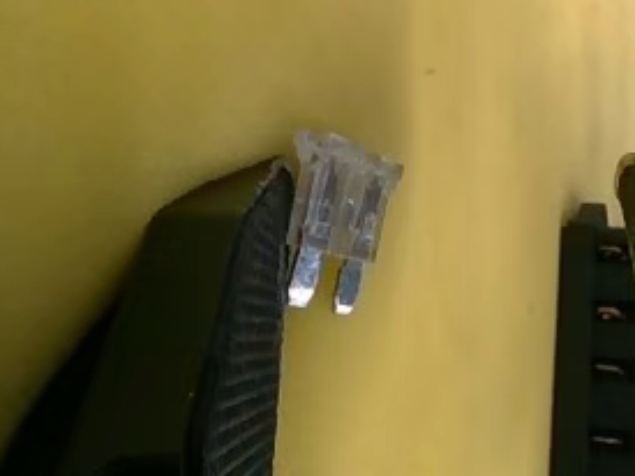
Please give distance of point (451, 421) from point (262, 21). Report lengths in centimetres. Digits only. Answer: 8.6
Locate a grey fuse with one point. (Use "none" if it's out of view.) Answer: (342, 213)
